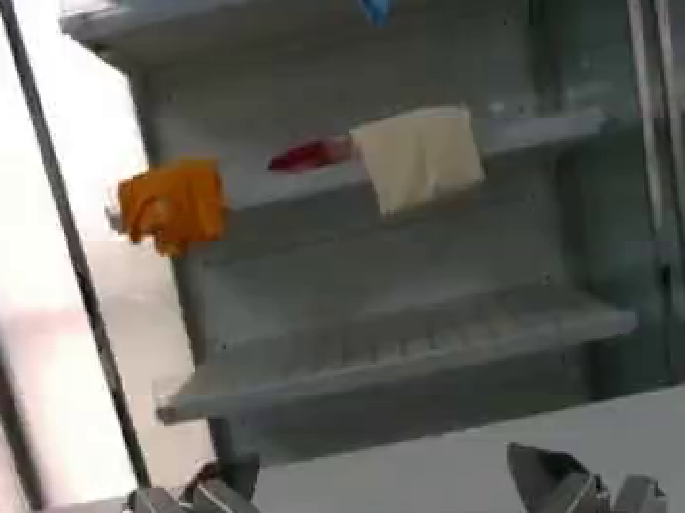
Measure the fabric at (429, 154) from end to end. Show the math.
Physical size ≈ 19.0 cm
Opposite edges: (368, 172), (473, 142)
Size in the image = √((473 - 368)² + (172 - 142)²) = 109 px
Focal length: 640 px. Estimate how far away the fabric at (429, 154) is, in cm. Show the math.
Depth = focal length × physical size / size in the image = 640 × 19.0 / 109 = 111.6 cm
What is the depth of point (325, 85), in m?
1.469
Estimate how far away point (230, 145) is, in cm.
150.4
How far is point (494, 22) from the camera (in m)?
1.425
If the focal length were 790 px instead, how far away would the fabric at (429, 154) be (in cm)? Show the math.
Depth = focal length × physical size / size in the image = 790 × 19.0 / 109 = 137.7 cm
